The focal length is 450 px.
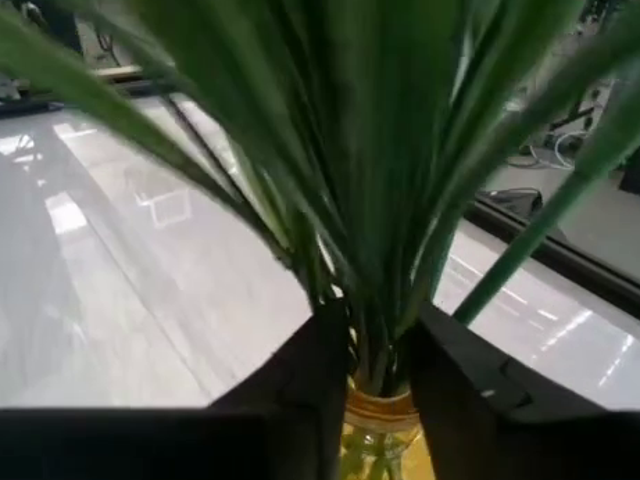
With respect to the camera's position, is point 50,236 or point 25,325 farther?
point 50,236

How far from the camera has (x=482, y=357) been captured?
7.3 cm

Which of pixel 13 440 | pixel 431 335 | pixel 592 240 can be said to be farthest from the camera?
pixel 592 240

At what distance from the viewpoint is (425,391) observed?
3.42 inches

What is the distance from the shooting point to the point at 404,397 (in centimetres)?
10.2

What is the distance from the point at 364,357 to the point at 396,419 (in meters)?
0.018

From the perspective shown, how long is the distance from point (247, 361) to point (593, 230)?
2.188m

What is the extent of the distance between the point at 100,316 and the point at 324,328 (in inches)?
10.25

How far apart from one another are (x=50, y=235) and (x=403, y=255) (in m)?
0.367

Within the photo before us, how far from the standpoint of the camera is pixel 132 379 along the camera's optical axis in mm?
259

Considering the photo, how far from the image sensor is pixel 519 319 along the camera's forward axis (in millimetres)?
310

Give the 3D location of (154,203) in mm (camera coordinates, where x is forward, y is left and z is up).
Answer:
(418, 151, 34)

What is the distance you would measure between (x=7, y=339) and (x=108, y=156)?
0.874ft

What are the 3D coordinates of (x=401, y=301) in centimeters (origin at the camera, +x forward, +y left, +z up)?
(9.3, -1.7, -1.3)

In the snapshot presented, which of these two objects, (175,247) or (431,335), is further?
(175,247)

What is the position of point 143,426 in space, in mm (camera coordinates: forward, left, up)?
(35, 14, -15)

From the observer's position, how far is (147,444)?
3.6cm

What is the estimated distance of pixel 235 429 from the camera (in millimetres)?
35

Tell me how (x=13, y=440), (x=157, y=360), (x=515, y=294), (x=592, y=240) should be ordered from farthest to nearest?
(x=592, y=240)
(x=515, y=294)
(x=157, y=360)
(x=13, y=440)

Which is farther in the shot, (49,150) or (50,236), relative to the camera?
(49,150)

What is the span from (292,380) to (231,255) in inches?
11.83

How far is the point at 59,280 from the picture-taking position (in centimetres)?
32.5

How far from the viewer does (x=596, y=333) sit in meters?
0.301
